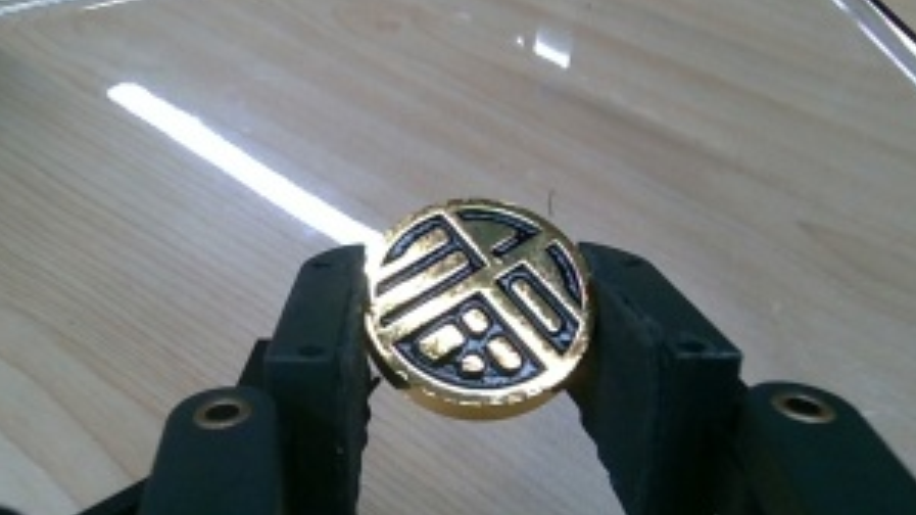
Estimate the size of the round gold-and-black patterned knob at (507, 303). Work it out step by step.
True size ≈ 3.0 cm
Endpoints: (372, 303), (592, 303)
Size in the image = 592 − 372 = 220 px
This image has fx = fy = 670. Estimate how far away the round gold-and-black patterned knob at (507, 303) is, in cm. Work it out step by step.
Depth = focal length × true size / size in the image = 670 × 3.0 / 220 = 9.1 cm
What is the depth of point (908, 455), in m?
0.163
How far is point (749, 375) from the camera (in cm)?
17.4
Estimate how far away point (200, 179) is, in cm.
21.5
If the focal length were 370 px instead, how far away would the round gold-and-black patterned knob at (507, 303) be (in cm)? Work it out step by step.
Depth = focal length × true size / size in the image = 370 × 3.0 / 220 = 5.0 cm
